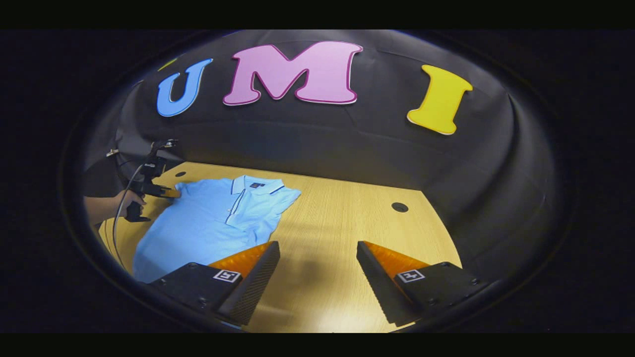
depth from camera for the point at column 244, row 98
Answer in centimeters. 33.1cm.
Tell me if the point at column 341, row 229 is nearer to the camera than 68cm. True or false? True.
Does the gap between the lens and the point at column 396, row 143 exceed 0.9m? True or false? False.
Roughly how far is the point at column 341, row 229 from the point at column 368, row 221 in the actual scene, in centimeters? 8.4cm.
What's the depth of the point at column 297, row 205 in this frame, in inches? 16.4in.
